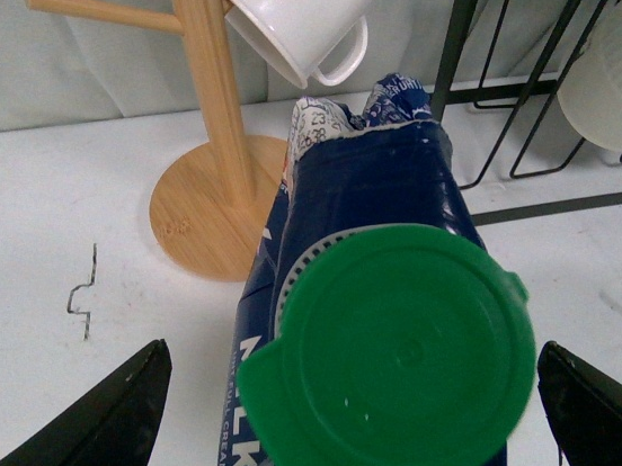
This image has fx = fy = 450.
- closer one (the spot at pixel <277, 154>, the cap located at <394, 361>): the cap located at <394, 361>
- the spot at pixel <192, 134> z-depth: 14in
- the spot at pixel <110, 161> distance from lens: 14in
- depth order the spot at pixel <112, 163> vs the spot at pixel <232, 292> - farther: the spot at pixel <112, 163>
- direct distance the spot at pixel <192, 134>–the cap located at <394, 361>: 14in
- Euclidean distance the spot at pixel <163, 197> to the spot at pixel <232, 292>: 3in
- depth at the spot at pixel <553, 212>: 13in
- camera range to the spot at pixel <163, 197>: 12in
